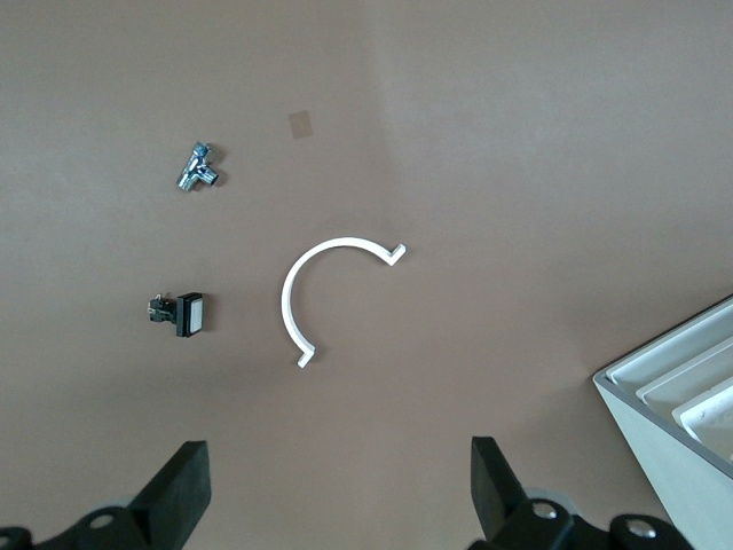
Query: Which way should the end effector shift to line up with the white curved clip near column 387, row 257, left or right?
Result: Right
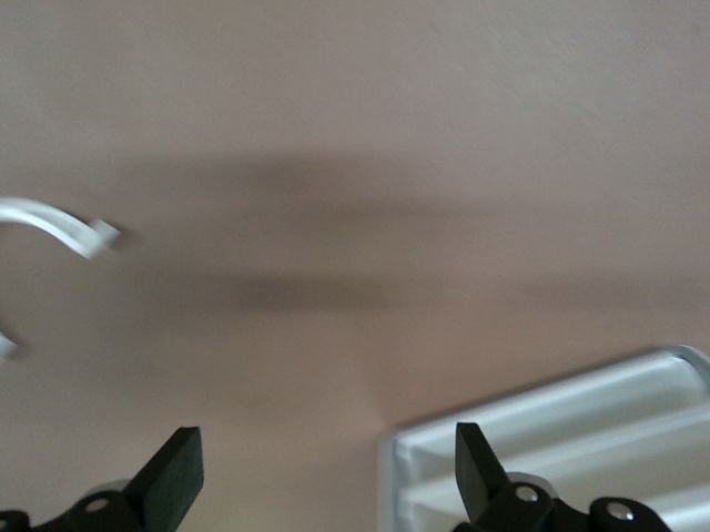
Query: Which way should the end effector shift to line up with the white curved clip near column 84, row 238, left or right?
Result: Left
